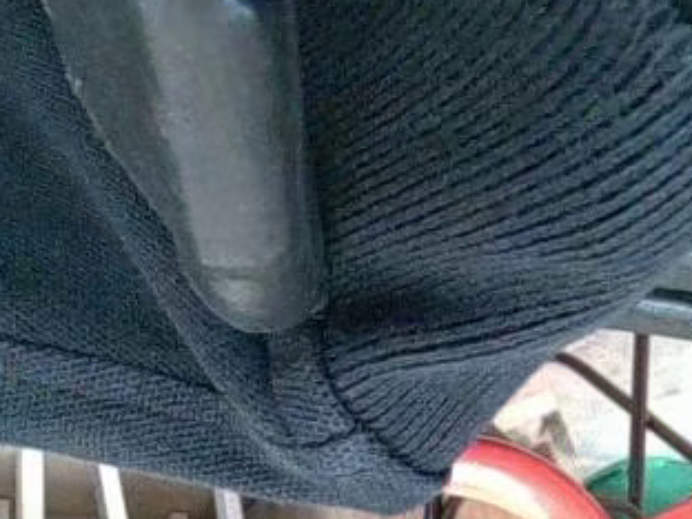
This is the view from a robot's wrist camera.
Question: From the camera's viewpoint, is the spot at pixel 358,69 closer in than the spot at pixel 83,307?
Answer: Yes

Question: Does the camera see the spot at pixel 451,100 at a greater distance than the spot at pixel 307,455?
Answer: No

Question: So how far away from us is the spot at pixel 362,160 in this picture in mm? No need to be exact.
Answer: Around 77 millimeters

